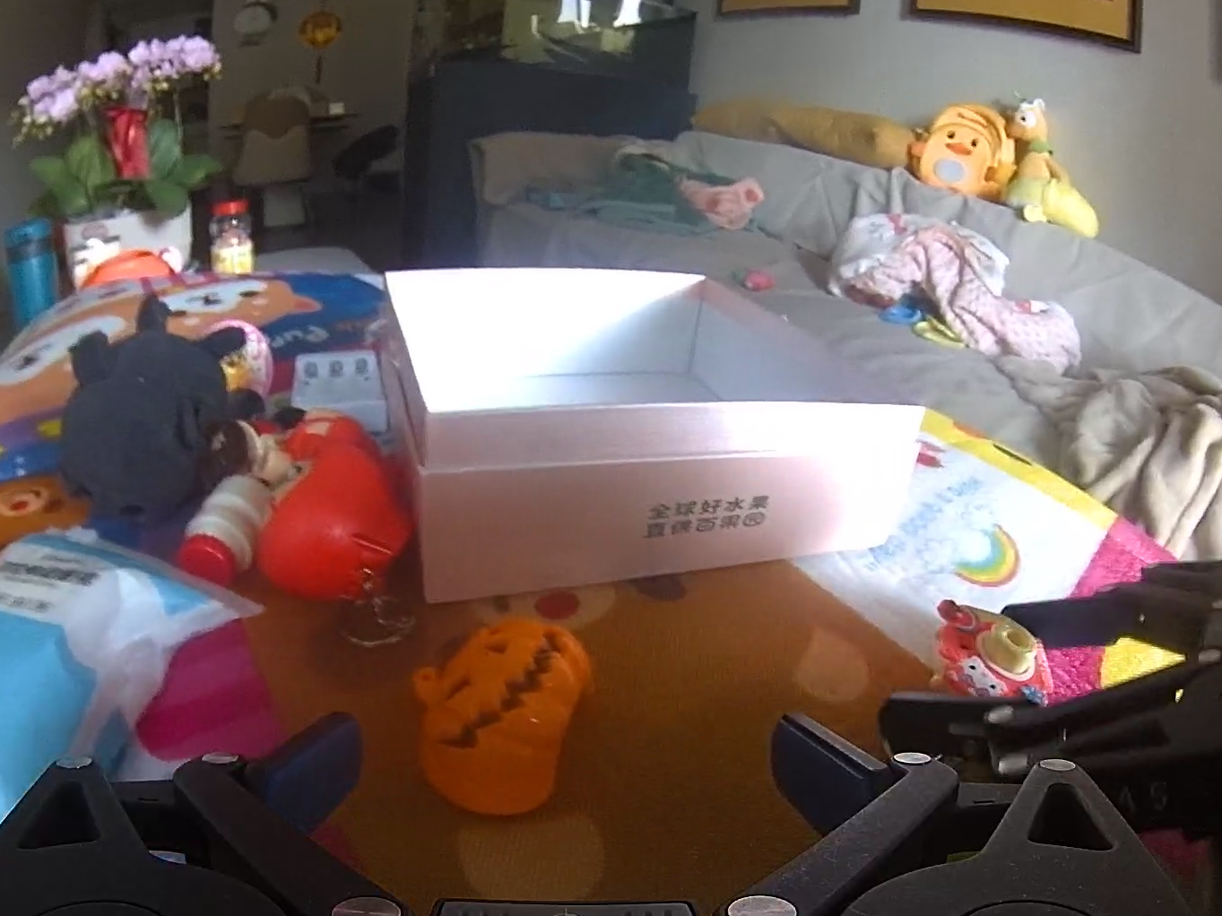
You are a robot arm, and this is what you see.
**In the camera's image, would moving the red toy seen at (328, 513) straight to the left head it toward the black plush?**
yes

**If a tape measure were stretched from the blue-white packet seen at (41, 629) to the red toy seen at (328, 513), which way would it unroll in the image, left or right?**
right

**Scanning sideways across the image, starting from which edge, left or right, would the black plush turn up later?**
right

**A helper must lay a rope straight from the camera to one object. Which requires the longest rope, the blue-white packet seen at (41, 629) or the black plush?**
the black plush

